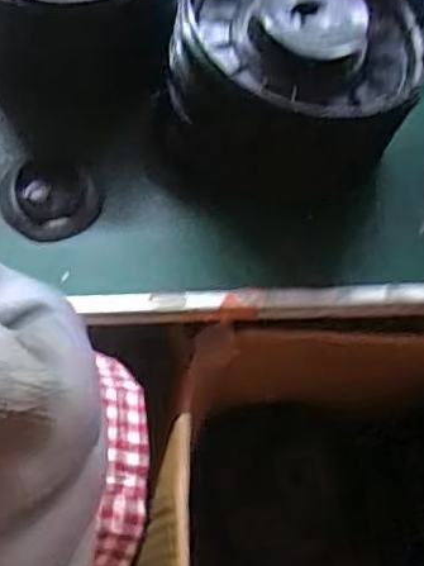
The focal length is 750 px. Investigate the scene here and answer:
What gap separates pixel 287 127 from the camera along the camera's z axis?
439mm

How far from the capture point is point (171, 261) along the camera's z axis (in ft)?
1.519

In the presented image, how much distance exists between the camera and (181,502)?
0.441 meters

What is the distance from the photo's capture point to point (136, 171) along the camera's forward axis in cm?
44.7

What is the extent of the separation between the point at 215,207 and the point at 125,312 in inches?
3.46

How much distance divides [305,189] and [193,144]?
74mm

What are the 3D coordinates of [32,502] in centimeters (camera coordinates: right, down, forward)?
(-4.2, 5.1, 17.4)

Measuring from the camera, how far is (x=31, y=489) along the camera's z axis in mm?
173

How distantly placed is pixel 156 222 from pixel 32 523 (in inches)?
11.68

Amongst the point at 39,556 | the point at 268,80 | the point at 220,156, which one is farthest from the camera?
the point at 220,156

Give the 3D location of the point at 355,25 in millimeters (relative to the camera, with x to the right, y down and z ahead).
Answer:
(75, -135, 391)

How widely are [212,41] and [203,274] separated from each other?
141 mm

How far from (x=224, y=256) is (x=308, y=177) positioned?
7.0 cm

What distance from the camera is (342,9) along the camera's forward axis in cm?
39.8

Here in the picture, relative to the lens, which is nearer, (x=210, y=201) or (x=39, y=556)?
(x=39, y=556)

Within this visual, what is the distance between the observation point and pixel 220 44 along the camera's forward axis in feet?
1.349

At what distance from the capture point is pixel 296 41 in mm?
400

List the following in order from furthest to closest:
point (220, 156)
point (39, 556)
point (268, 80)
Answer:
1. point (220, 156)
2. point (268, 80)
3. point (39, 556)

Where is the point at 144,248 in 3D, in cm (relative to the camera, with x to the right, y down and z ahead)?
(-4.2, -2.1, 45.9)

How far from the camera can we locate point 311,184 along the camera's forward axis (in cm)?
45.5

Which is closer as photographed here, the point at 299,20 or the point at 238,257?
the point at 299,20

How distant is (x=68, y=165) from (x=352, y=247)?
0.596 ft

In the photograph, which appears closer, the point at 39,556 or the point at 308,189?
the point at 39,556
